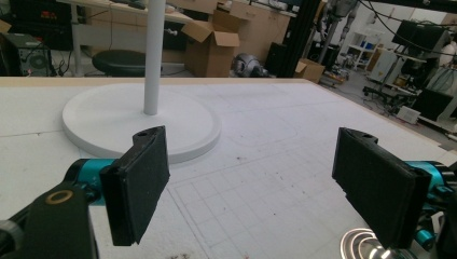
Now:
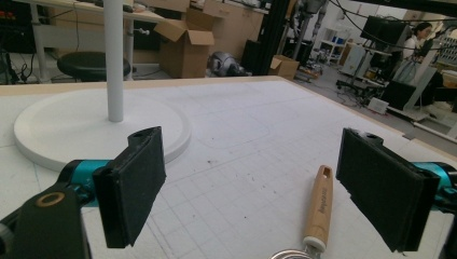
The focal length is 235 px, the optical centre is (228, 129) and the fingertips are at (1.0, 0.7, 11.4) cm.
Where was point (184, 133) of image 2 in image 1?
[214, 129]
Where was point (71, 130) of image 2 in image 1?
[111, 120]
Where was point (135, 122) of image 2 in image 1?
[168, 116]
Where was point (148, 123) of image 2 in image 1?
[180, 118]
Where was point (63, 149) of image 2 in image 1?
[104, 137]
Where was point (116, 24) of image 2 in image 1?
[158, 24]
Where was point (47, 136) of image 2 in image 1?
[91, 124]
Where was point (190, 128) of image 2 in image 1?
[220, 125]
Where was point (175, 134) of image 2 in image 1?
[205, 129]
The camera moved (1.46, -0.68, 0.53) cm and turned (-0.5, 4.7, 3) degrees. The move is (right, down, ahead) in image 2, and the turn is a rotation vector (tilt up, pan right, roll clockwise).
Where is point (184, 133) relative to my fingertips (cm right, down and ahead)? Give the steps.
In image 1: (214, 129)
Lens distortion: small, but the point shifts too little to triangulate reliably
Depth: about 33.3 cm
Right of the camera = (x - centre x) * depth / focal length = (184 - 228) * 33.3 / 235 = -6.2 cm
Down from the camera = (y - centre y) * depth / focal length = (133 - 129) * 33.3 / 235 = 0.6 cm
From the fingertips = (right, down, depth) - fingertips = (-6.2, 0.6, 33.3) - (1.0, 0.7, 11.4) = (-7.2, -0.1, 21.9) cm
Between the fingers? no
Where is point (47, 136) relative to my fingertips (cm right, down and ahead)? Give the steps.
In image 1: (91, 124)
Lens distortion: small
With the camera's turn undone = (91, 124) rotated by (0.5, -4.7, -3) degrees = (64, 130)
Disparity in x = 64 - 47 = 17 px
Pixels from centre = 64 - 228 = -164 px
Depth = (focal length * move right - pixels from centre * move ahead) / disparity = (235 * 1.46 - (-164) * 0.53) / 17 = (343.1 - (-86.92)) / 17 = 430.02 / 17 = 25.3 cm
Right of the camera: about -19.7 cm
Down from the camera: about 0.8 cm
From the fingertips = (right, down, depth) - fingertips = (-19.7, 0.8, 25.3) - (1.0, 0.7, 11.4) = (-20.7, 0.1, 13.9) cm
Between the fingers? no
